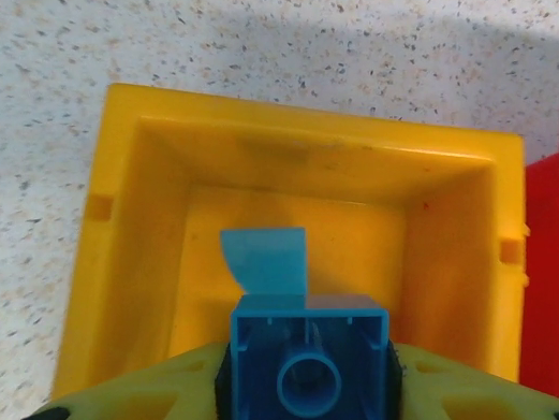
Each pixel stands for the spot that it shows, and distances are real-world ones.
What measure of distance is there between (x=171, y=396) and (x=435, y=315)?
4.08 inches

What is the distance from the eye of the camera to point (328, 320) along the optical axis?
0.09 metres

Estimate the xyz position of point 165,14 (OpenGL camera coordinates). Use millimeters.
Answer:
(-55, 95, -206)

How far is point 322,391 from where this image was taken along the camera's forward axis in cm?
8.3

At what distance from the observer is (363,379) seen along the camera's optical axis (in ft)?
0.28

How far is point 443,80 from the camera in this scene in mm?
205

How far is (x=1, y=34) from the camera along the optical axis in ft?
0.66

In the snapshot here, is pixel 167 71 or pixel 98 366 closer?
pixel 98 366

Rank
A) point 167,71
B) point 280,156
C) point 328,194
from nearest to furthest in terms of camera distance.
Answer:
1. point 280,156
2. point 328,194
3. point 167,71

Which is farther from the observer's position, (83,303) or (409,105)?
(409,105)

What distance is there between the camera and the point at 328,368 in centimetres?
8.4

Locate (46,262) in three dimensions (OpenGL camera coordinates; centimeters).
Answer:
(-10.0, -2.3, -18.4)

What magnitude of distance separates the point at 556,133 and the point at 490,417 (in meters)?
0.19

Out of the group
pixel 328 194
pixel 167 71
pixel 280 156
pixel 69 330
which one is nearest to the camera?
pixel 69 330

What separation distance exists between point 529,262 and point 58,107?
20.5 cm

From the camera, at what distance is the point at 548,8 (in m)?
0.21

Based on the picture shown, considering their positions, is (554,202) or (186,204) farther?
(186,204)

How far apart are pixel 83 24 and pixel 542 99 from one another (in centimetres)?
23.0

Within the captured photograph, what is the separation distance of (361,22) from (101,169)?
15.5 centimetres

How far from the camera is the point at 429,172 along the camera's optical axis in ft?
0.42

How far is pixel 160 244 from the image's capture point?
0.490 ft

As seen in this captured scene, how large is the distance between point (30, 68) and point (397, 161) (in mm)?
176

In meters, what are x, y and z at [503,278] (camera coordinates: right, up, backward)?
(0.062, -0.019, -0.111)
